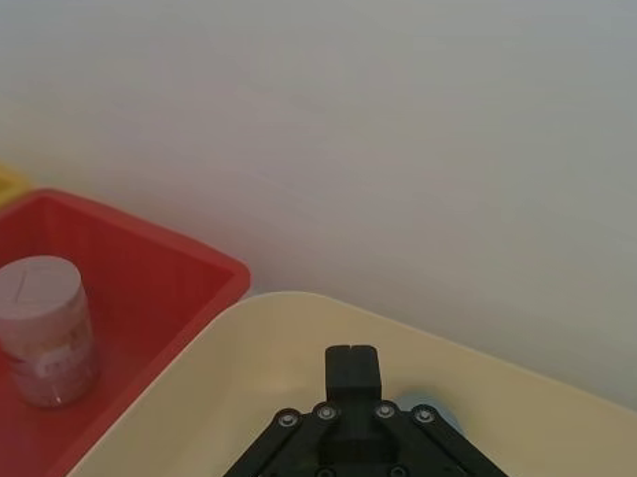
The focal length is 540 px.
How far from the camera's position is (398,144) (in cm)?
31.9

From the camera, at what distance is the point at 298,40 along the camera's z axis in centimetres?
31.0

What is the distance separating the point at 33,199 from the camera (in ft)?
1.19

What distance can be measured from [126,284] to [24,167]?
0.564ft

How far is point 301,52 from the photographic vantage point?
1.029 feet

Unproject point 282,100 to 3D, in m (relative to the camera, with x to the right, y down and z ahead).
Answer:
(-0.022, -0.086, 0.335)

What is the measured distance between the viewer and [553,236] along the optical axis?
308mm

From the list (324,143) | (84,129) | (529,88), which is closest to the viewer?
(529,88)

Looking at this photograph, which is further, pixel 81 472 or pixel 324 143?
pixel 324 143

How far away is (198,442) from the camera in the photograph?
0.30m

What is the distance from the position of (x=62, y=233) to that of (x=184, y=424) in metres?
0.18

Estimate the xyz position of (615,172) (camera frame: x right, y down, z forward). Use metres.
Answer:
(0.154, -0.035, 0.274)

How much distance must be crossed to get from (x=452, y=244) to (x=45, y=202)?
273mm

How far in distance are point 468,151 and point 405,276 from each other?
0.333 ft

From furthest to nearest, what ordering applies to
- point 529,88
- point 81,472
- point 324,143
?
point 324,143, point 529,88, point 81,472

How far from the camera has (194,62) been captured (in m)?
0.35

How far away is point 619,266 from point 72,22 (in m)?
0.38

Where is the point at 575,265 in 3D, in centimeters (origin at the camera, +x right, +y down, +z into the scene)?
(15.0, 1.6, 31.2)

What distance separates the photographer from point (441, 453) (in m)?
0.13

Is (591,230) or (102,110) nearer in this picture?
(591,230)

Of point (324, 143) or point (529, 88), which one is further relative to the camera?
point (324, 143)

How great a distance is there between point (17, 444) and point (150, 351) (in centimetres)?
8.7

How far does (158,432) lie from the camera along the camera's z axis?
0.840 feet
